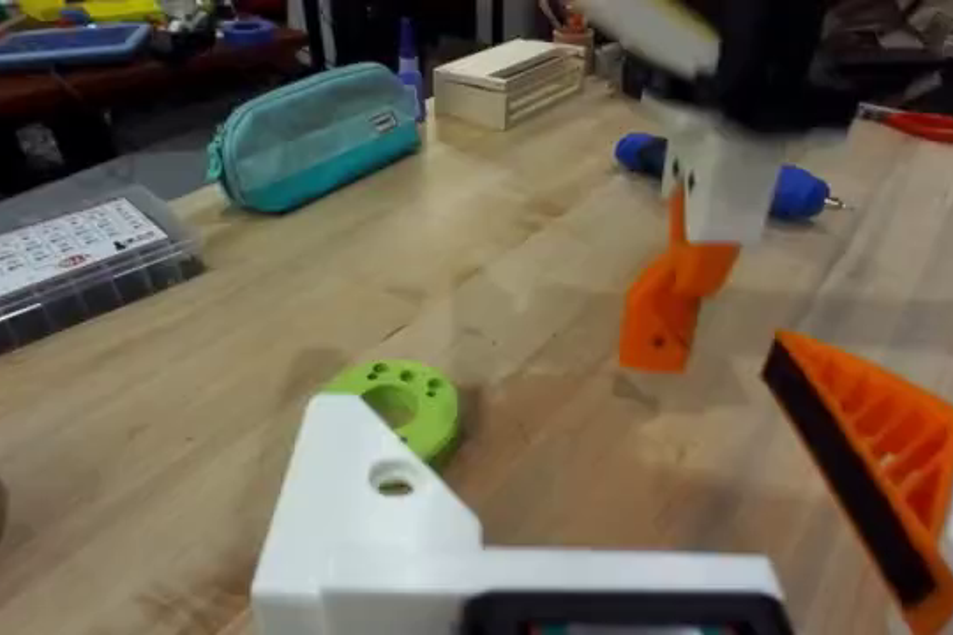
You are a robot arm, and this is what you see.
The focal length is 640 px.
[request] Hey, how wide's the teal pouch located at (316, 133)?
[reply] 10.5 centimetres
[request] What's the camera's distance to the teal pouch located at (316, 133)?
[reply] 63.0 centimetres
